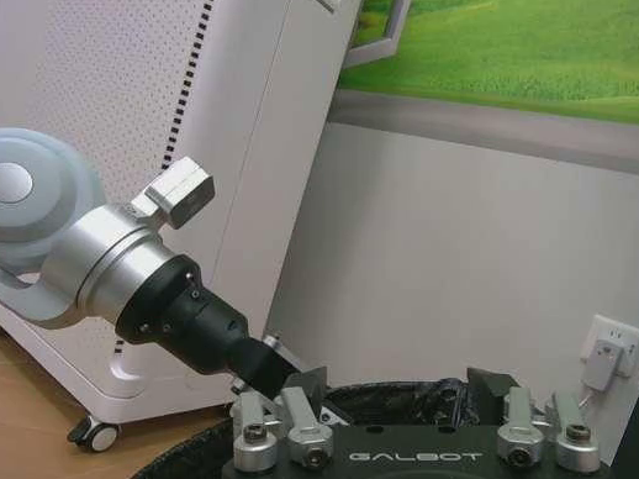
Prompt: I want to know how far the small caster wheel seen at [94, 436] is from the camera. I need it in m.
Response: 0.751 meters

Prompt: What would you say the width of the small caster wheel seen at [94, 436] is? I need it in m.
Response: 0.063 meters

